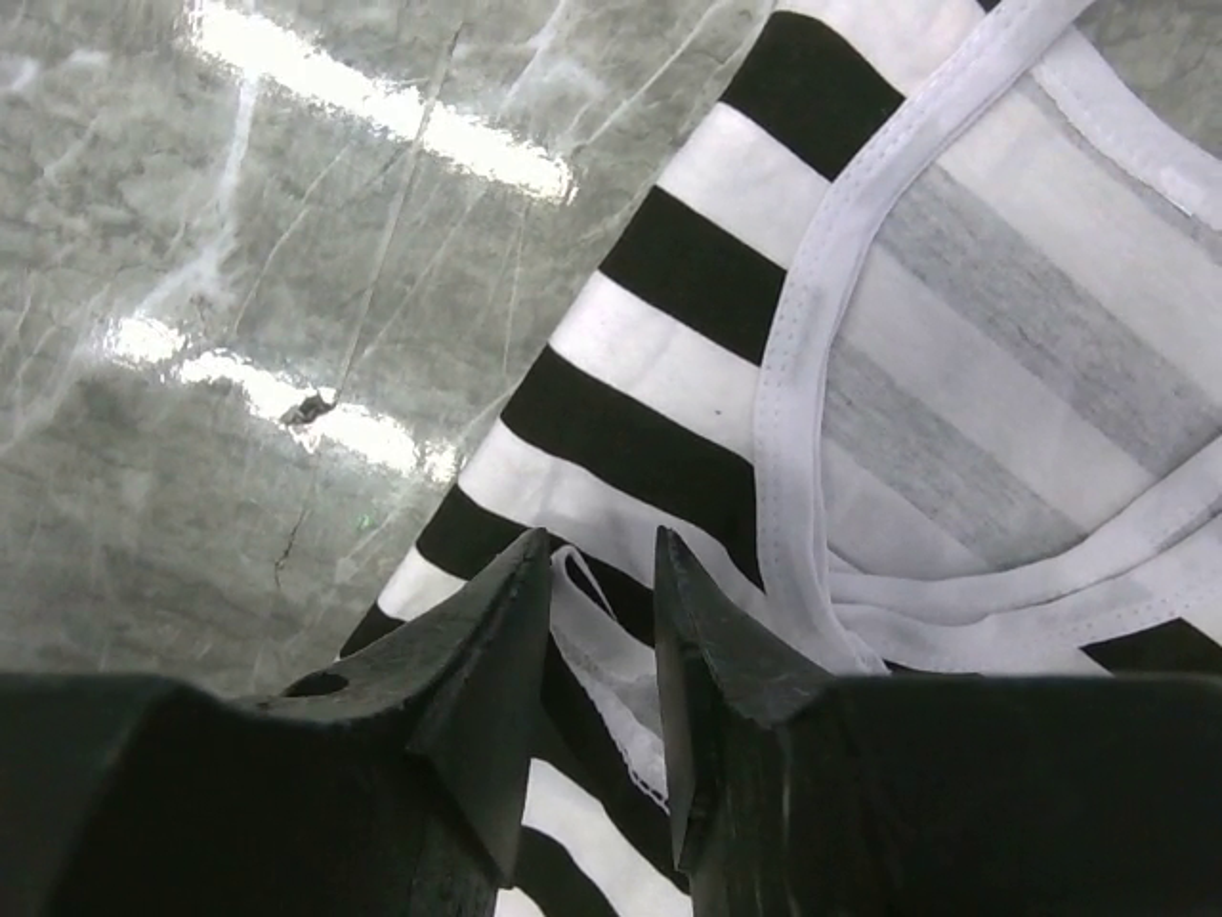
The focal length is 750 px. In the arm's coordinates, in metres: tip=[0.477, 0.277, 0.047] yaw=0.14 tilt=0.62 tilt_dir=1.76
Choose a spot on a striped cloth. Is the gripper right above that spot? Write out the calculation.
Striped cloth: pixel (1016, 467)
Going straight down, the gripper lands at: (607, 512)
Offset right in the picture ~ 0.094 m
Offset up in the picture ~ 0.010 m
Picture right, in the arm's axes = (cos(yaw), sin(yaw)) = (cos(0.14), sin(0.14)) = (0.990, 0.140)
Picture up, in the arm's axes = (-sin(yaw), cos(yaw)) = (-0.140, 0.990)
Move = offset right * picture right + offset up * picture up = 0.094 * (0.990, 0.140) + 0.010 * (-0.140, 0.990) = (0.092, 0.023) m
Goal = tip + move = (0.477, 0.277) + (0.092, 0.023) = (0.569, 0.300) m
Length of the move = sqrt(0.092**2 + 0.023**2) = 0.095 m
Lined up (within 0.02 m)? 0.095 >= 0.02, so no
